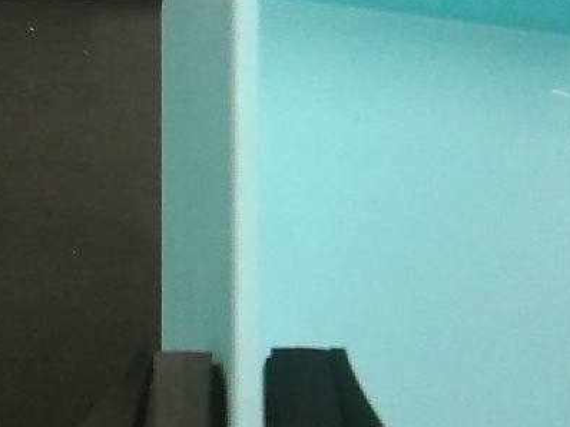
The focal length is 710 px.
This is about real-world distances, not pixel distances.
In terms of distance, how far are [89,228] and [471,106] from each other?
0.42 m

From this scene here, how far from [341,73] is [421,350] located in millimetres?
92

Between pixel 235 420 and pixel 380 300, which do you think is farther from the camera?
pixel 380 300

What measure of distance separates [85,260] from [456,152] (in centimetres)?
40.9

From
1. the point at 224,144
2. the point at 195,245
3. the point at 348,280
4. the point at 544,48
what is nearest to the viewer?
the point at 224,144

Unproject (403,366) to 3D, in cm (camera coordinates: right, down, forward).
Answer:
(3.5, 4.6, 21.8)

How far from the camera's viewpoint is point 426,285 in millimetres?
226

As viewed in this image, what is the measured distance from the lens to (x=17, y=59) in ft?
2.32

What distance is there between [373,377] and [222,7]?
0.13 metres

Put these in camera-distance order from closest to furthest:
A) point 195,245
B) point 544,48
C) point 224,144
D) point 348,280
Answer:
point 224,144, point 195,245, point 348,280, point 544,48

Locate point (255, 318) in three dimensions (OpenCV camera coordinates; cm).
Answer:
(-0.4, 1.5, 10.1)

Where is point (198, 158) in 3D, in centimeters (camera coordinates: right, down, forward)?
(-1.8, -1.2, 15.0)

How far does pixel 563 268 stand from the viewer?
243mm

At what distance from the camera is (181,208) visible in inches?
7.24

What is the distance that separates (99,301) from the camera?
1.826 ft

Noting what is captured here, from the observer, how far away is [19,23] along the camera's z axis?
73.3cm

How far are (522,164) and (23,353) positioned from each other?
1.323 feet

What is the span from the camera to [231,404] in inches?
3.73

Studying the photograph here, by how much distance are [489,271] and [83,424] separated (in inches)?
6.70

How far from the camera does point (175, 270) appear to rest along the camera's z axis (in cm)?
19.2

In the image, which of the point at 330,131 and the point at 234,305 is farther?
the point at 330,131

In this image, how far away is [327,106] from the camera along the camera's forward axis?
23.2 centimetres

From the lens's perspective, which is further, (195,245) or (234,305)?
(195,245)
